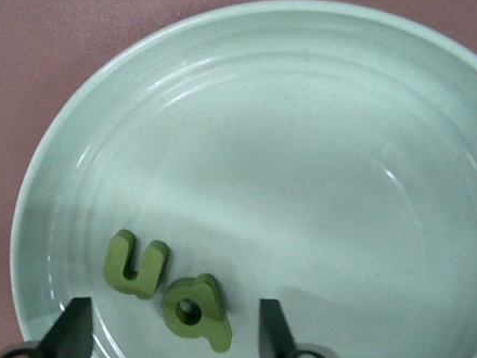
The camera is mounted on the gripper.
Query: What do the fingertips have to move, sideways, up/down and forward/back, to reach the green plate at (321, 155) (centimetres)? Reply in plain English.
Result: In the tool frame, the green plate is offset from the fingertips by 5.6 cm right, 6.9 cm up and 0.1 cm forward.
